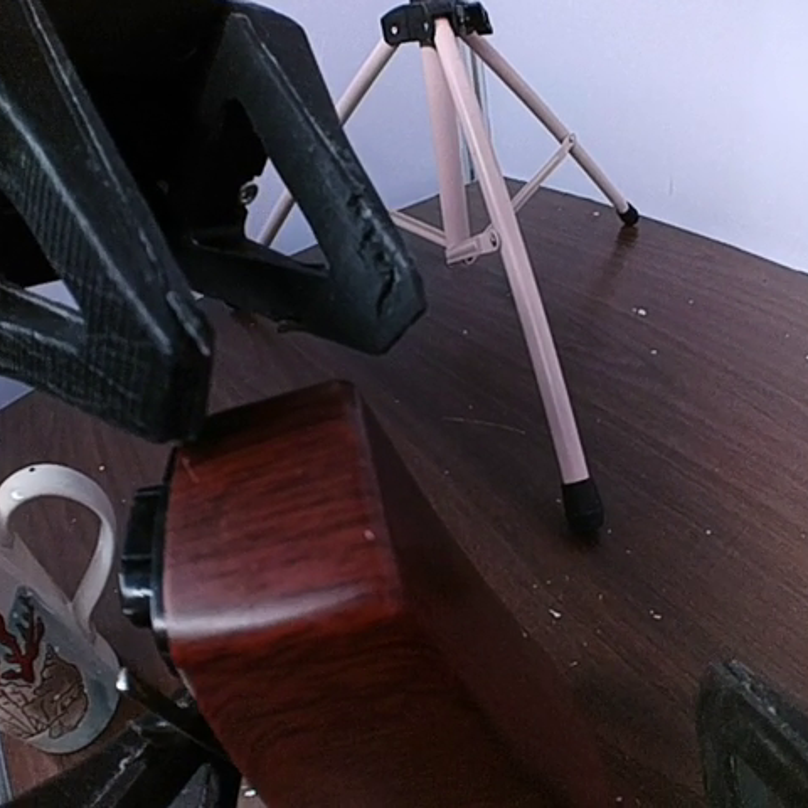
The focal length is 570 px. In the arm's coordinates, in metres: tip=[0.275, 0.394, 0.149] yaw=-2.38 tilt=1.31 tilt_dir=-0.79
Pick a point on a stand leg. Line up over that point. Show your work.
Stand leg: pixel (581, 497)
Spot straight below the gripper: (469, 708)
Gap right in the picture ≈ 0.045 m
Gap up in the picture ≈ 0.147 m
Picture right, in the arm's axes = (cos(yaw), sin(yaw)) = (cos(-2.38), sin(-2.38)) = (-0.724, -0.690)
Picture up, in the arm's axes = (-sin(yaw), cos(yaw)) = (0.690, -0.724)
Move = gap right × picture right + gap up × picture up = 0.045 × (-0.724, -0.690) + 0.147 × (0.690, -0.724) = (0.069, -0.137) m
Goal = tip + move = (0.275, 0.394) + (0.069, -0.137) = (0.344, 0.257) m
Distance to move = √(0.069² + (-0.137)²) = 0.153 m
Lined up to begin with (within 0.02 m)? 0.153 ≥ 0.02, so no
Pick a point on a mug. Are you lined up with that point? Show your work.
Mug: pixel (9, 648)
Spot straight below the gripper: (469, 708)
Gap right in the picture ≈ -0.187 m
Gap up in the picture ≈ 0.029 m
Picture right, in the arm's axes = (cos(yaw), sin(yaw)) = (cos(-2.38), sin(-2.38)) = (-0.724, -0.690)
Picture up, in the arm's axes = (-sin(yaw), cos(yaw)) = (0.690, -0.724)
Move = gap right × picture right + gap up × picture up = -0.187 × (-0.724, -0.690) + 0.029 × (0.690, -0.724) = (0.155, 0.108) m
Goal = tip + move = (0.275, 0.394) + (0.155, 0.108) = (0.430, 0.502) m
Distance to move = √(0.155² + 0.108²) = 0.189 m
Lined up (within 0.02 m)? 0.189 ≥ 0.02, so no
